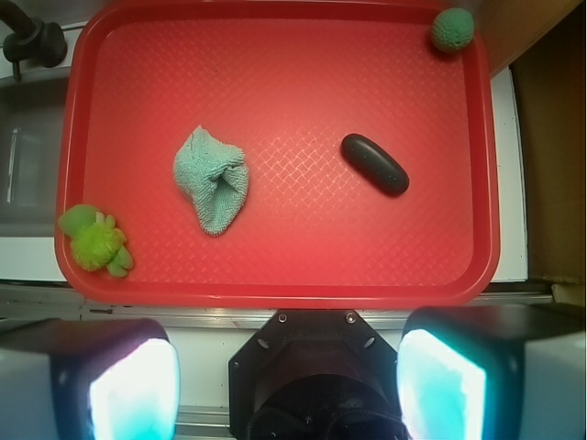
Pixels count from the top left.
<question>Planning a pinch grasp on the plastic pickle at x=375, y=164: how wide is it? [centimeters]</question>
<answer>Something like 2.9 centimeters.</answer>
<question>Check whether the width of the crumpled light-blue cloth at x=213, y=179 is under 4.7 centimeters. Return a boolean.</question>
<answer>false</answer>
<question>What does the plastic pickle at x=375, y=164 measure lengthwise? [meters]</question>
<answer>Best guess, 0.075 meters.</answer>
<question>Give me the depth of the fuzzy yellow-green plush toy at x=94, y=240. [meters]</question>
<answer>Somewhere near 0.271 meters.</answer>
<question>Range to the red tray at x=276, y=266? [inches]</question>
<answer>It's about 11.4 inches away.</answer>
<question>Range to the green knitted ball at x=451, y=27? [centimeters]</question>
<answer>Approximately 26.8 centimeters.</answer>
